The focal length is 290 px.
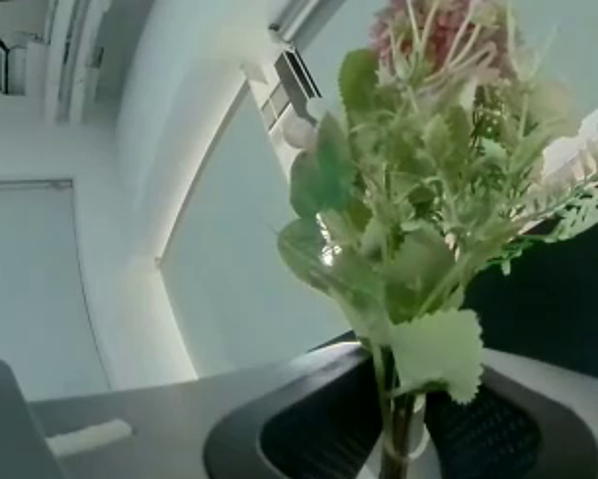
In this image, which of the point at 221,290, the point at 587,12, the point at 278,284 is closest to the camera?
the point at 587,12

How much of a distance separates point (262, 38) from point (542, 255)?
0.85 m

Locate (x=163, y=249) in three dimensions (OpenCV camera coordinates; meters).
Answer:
(-0.697, 0.059, 1.588)

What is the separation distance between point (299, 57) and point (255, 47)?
0.16 m

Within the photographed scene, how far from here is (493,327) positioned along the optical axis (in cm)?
18.6

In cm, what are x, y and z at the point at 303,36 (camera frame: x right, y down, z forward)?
(-2.1, -50.8, 66.8)

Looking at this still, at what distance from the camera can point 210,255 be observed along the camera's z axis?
3.581 ft

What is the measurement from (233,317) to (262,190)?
1.531 feet

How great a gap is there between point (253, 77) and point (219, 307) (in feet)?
2.49

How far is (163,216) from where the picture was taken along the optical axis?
1.34 m

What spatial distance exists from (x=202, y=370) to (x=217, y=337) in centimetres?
39.1

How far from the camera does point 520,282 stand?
16.4cm

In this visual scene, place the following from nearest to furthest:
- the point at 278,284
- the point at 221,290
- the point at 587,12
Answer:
the point at 587,12, the point at 278,284, the point at 221,290

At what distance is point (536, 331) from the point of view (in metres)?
0.16

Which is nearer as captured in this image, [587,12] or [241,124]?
[587,12]

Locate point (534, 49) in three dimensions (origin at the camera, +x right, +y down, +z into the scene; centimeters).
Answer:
(32.9, -28.6, 28.5)

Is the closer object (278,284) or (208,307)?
(278,284)

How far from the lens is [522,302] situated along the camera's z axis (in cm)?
16.5

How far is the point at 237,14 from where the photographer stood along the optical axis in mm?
654

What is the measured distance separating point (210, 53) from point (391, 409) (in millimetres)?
890

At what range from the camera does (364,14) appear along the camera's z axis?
52.0 centimetres

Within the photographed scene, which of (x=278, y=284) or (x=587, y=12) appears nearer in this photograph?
(x=587, y=12)

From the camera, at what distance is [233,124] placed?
0.87 m
